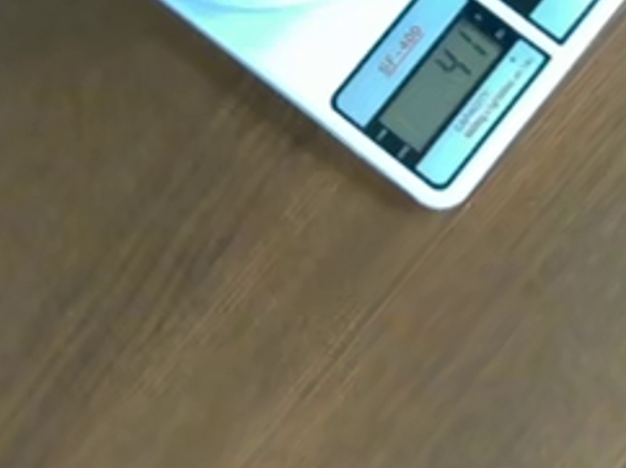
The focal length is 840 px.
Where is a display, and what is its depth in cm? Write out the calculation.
Position in the image: (466, 55)
Edges: (399, 135), (484, 31)
Span in the image = √((484 − 399)² + (135 − 31)²) = 134 px
Actual span ≈ 5.2 cm
Distance = focal length × actual span ÷ span in the image = 840 × 5.2 ÷ 134 = 32.6 cm
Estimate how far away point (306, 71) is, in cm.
32.4
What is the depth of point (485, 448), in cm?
30.9
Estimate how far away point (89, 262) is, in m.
0.34
